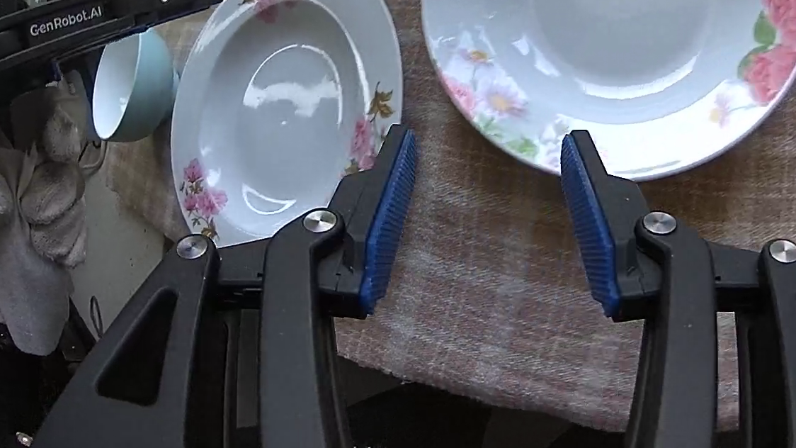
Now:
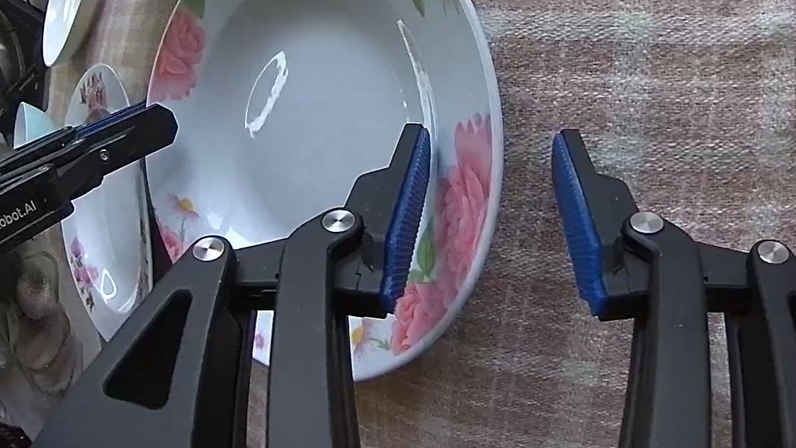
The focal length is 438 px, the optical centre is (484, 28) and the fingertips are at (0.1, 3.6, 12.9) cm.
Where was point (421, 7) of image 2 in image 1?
out of view
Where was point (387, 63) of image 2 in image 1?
out of view
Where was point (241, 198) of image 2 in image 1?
[538, 49]
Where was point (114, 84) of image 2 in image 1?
out of view
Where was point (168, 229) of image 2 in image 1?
[456, 80]
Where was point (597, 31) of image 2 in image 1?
out of view
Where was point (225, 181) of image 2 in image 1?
[520, 36]
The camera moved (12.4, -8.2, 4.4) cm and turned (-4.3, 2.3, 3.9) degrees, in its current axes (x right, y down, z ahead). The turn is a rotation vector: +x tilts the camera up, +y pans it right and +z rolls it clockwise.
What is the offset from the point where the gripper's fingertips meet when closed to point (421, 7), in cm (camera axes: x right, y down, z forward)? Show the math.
In image 1: out of view, so can't triangulate
Estimated depth ≈ 13.1 cm
Right of the camera = (x - centre x) * depth / focal length = (421 - 484) * 13.1 / 438 = -1.9 cm
Down from the camera = (y - centre y) * depth / focal length = (7 - 28) * 13.1 / 438 = -0.6 cm
From the fingertips = (right, down, depth) - fingertips = (-1.9, -0.6, 13.1) - (0.1, 3.6, 12.9) = (-2.0, -4.2, 0.2) cm
Between the fingers? no
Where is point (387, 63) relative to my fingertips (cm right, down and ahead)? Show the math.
In image 1: out of view, so can't triangulate
Estimated depth ≈ 15.0 cm
Right of the camera = (x - centre x) * depth / focal length = (387 - 484) * 15.0 / 438 = -3.3 cm
Down from the camera = (y - centre y) * depth / focal length = (63 - 28) * 15.0 / 438 = 1.2 cm
From the fingertips = (right, down, depth) - fingertips = (-3.3, 1.2, 15.0) - (0.1, 3.6, 12.9) = (-3.4, -2.4, 2.1) cm
Between the fingers? no
